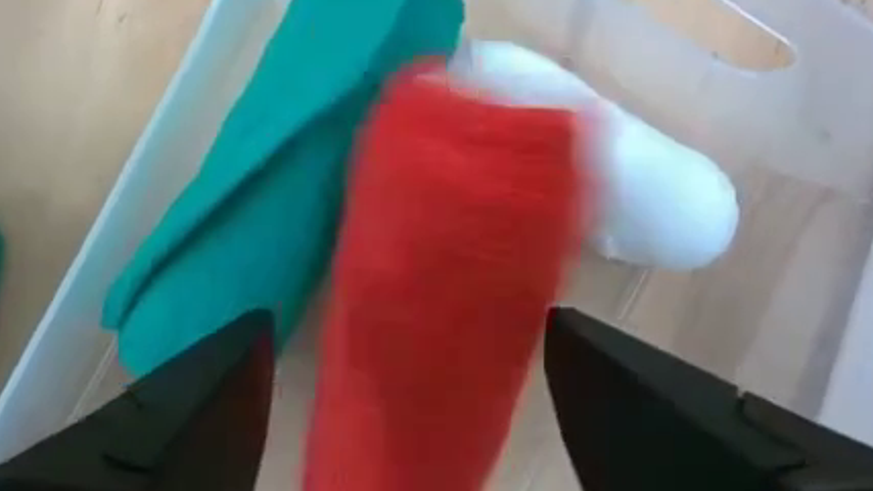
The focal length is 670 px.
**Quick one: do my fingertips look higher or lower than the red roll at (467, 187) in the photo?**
Lower.

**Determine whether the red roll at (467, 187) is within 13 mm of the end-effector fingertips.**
Nope.

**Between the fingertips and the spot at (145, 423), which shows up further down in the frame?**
The spot at (145, 423).

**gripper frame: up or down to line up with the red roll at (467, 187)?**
Up.

